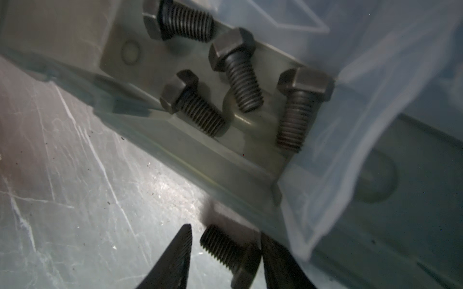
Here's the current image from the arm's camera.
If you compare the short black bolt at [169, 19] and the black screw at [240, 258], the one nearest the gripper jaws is the black screw.
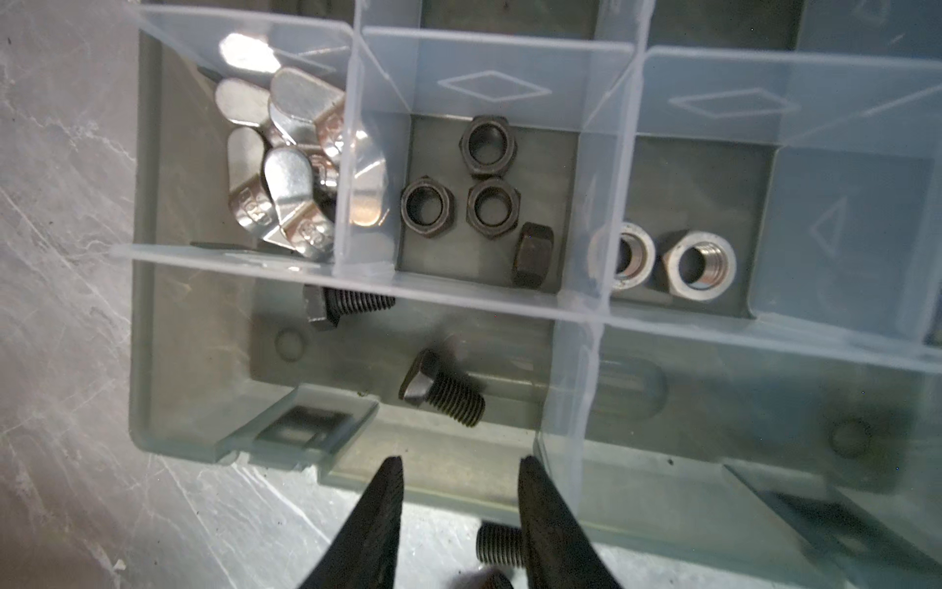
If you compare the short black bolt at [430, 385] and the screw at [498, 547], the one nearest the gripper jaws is the short black bolt.
